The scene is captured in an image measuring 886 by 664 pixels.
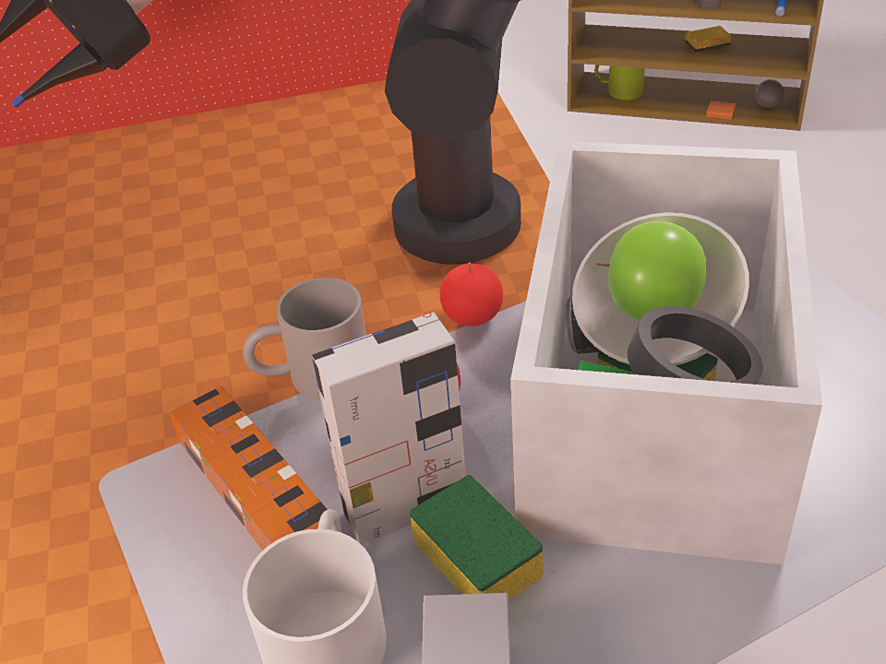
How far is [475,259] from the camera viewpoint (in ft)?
3.540

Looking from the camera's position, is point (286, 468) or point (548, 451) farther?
point (286, 468)

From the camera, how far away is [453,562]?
76.7 cm

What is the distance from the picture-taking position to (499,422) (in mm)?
914

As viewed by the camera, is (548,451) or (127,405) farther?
(127,405)

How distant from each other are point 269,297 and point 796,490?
0.555m

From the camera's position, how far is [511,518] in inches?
31.07

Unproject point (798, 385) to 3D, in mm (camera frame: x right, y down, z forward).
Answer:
(231, 35, 689)

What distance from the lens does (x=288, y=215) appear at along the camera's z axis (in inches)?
46.08

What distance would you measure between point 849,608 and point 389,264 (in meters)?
0.897

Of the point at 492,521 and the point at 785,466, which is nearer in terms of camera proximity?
the point at 785,466

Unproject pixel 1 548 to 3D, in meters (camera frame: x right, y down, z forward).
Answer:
(-0.354, 0.174, 0.850)

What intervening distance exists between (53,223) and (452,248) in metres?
0.464

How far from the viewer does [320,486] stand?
2.869 feet

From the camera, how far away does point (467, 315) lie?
980 millimetres

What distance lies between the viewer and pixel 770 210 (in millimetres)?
919

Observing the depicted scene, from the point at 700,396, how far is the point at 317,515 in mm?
301
